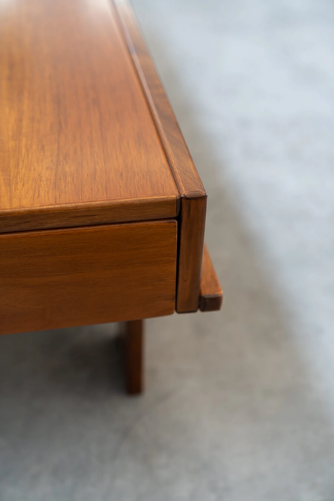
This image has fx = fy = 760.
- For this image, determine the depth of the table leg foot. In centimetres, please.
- Along the camera's viewing axis, the table leg foot is 154 cm out.
